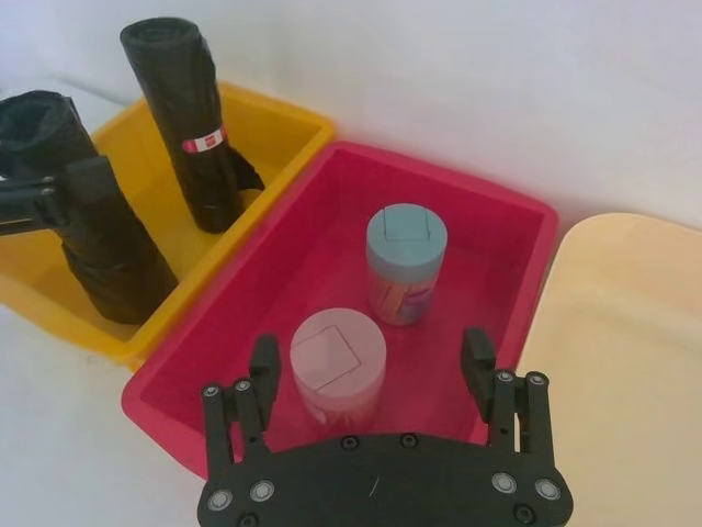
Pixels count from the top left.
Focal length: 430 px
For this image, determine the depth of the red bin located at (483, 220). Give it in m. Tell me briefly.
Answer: About 0.320 m from the camera.
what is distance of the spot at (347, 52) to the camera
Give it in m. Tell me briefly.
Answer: Estimated at 0.318 m.
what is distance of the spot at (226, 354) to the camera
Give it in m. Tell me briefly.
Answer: Around 0.289 m.
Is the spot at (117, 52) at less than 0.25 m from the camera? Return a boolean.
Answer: false
